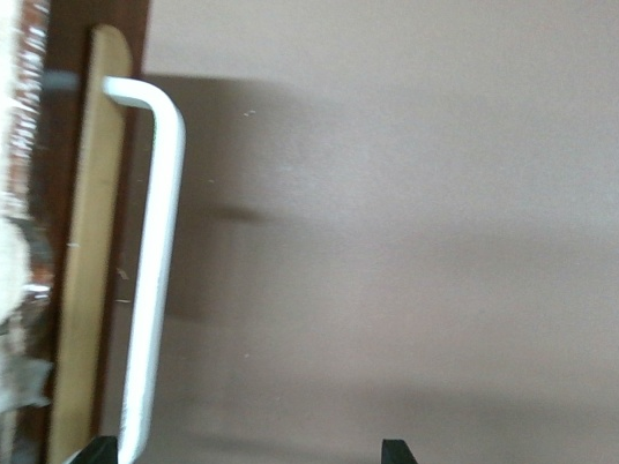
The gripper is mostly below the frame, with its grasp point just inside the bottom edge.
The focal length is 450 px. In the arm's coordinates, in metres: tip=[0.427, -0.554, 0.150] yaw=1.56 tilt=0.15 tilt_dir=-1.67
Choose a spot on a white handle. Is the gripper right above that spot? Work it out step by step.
White handle: pixel (132, 92)
Where the gripper would land: (296, 352)
Offset right in the image ≈ -0.048 m
Offset up in the image ≈ 0.137 m
Image right, in the arm's axes = (cos(yaw), sin(yaw)) = (cos(1.56), sin(1.56)) = (0.011, 1.000)
Image up, in the arm's axes = (-sin(yaw), cos(yaw)) = (-1.000, 0.011)
Move = offset right * image right + offset up * image up = -0.048 * (0.011, 1.000) + 0.137 * (-1.000, 0.011) = (-0.138, -0.046) m
New position = tip + move = (0.427, -0.554) + (-0.138, -0.046) = (0.289, -0.600) m
Distance to move = sqrt((-0.138)^2 + (-0.046)^2) = 0.145 m
Lined up (within 0.02 m)? 0.145 >= 0.02, so no
